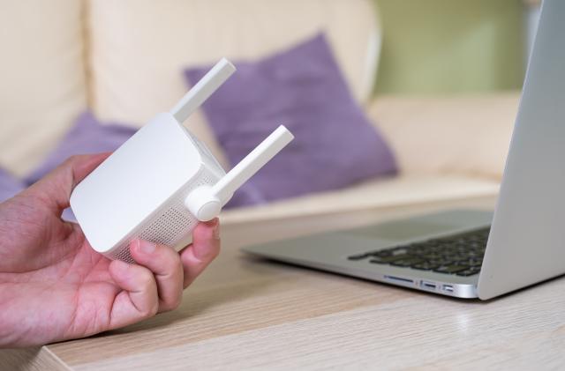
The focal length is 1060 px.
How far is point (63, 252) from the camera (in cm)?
87.1
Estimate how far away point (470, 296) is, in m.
0.827
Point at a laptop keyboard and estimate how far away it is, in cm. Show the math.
Position in the image: (436, 254)
Endpoints: (350, 259), (484, 250)
Apparent size = √((484 − 350)² + (259 − 250)²) = 134 px
Actual size ≈ 12.1 cm
Distance = focal length × actual size ÷ apparent size = 1060 × 12.1 ÷ 134 = 95.7 cm
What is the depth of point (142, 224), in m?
0.758
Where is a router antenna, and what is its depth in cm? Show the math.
Position in the image: (236, 177)
Endpoints: (192, 214), (290, 131)
Apparent size = √((290 − 192)² + (214 − 131)²) = 128 px
Actual size ≈ 9.2 cm
Distance = focal length × actual size ÷ apparent size = 1060 × 9.2 ÷ 128 = 76.2 cm
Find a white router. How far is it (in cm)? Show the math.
Position in the image: (164, 180)
Endpoints: (86, 236), (284, 127)
Apparent size = √((284 − 86)² + (236 − 127)²) = 226 px
Actual size ≈ 16.5 cm
Distance = focal length × actual size ÷ apparent size = 1060 × 16.5 ÷ 226 = 77.4 cm
